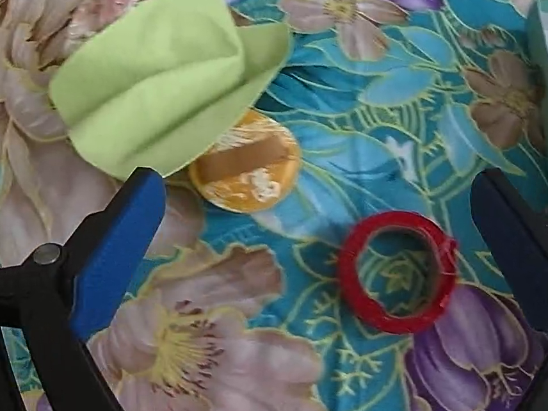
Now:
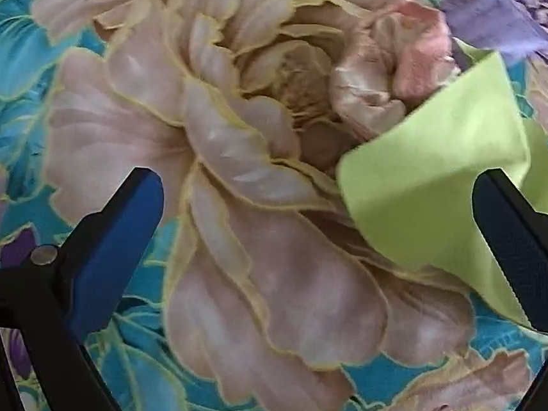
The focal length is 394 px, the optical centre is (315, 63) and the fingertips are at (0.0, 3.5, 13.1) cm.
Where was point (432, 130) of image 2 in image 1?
[117, 47]
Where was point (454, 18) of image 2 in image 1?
out of view
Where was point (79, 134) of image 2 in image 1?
out of view
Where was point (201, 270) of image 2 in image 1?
[13, 195]
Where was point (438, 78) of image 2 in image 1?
[124, 7]
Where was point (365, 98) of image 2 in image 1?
[79, 39]
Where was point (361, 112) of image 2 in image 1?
[72, 50]
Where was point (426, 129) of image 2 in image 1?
[111, 48]
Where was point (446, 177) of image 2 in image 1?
[142, 84]
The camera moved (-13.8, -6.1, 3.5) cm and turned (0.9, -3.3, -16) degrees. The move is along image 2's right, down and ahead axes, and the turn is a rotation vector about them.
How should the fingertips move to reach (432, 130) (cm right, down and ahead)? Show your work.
Match in image 1: (117, 47)
Lens distortion: too large to triangulate
Estimated depth ≈ 16.1 cm
Right of the camera ≈ 5.0 cm
Down from the camera ≈ 2.8 cm
Offset = (right, down, depth) - fingertips = (5.0, 2.8, 16.1) - (0.0, 3.5, 13.1) = (5.0, -0.7, 3.0) cm
Between the fingers? no
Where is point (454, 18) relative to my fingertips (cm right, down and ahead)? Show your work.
Match in image 1: out of view, so can't triangulate
Estimated depth ≈ 25.1 cm
Right of the camera ≈ 9.4 cm
Down from the camera ≈ -3.1 cm
Offset = (right, down, depth) - fingertips = (9.4, -3.1, 25.1) - (0.0, 3.5, 13.1) = (9.4, -6.6, 12.0) cm
Between the fingers? no
